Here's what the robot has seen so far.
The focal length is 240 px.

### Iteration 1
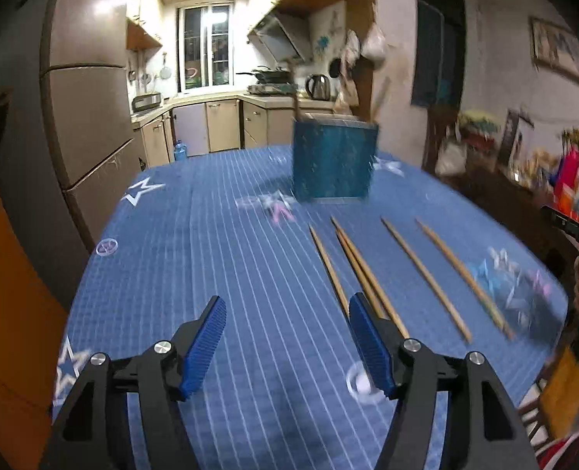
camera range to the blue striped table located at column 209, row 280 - 25.7 cm.

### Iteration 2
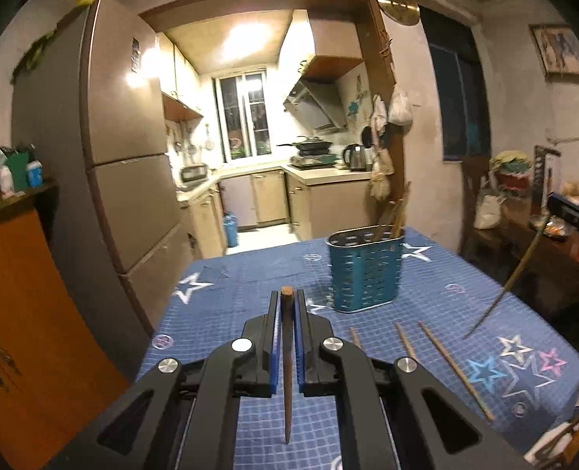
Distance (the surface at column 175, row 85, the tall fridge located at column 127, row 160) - 159.4 cm.
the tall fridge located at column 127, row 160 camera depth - 65.4 cm.
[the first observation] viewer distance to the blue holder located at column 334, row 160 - 36.2 cm.

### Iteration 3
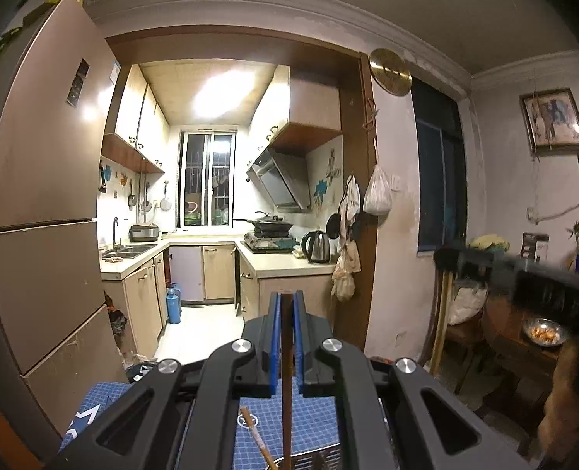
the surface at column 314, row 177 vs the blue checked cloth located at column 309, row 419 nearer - The blue checked cloth located at column 309, row 419.

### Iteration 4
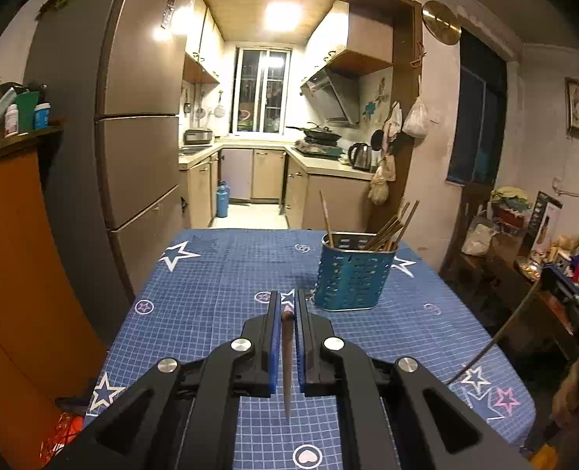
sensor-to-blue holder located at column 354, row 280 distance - 43.1 cm.
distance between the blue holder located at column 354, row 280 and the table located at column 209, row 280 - 31.2 cm.
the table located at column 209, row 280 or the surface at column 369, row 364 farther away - The table located at column 209, row 280.
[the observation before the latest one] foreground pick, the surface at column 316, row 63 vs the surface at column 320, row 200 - The surface at column 316, row 63.
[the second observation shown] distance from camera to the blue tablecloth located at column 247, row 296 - 52.3 cm.

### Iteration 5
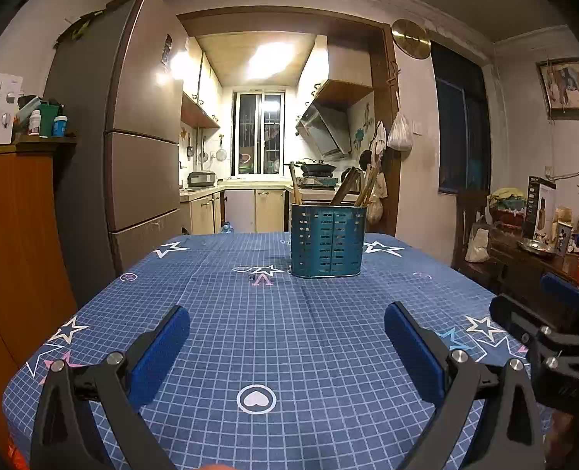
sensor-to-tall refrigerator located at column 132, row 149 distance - 69.2 cm.
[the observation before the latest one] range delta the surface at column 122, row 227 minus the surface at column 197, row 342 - 27.5 cm.
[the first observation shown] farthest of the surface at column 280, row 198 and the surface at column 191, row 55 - The surface at column 191, row 55.
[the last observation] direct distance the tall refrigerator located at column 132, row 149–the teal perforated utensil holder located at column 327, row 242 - 76.9 cm.
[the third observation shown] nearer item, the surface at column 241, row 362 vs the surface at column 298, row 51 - The surface at column 241, row 362.
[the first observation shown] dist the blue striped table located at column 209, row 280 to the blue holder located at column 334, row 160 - 25.8 cm.
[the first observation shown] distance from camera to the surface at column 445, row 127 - 147.2 cm.
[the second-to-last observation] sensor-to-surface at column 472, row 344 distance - 35.3 cm.
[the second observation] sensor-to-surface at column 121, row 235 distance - 61.2 cm.
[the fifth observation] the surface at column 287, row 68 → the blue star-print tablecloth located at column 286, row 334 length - 312.0 cm.
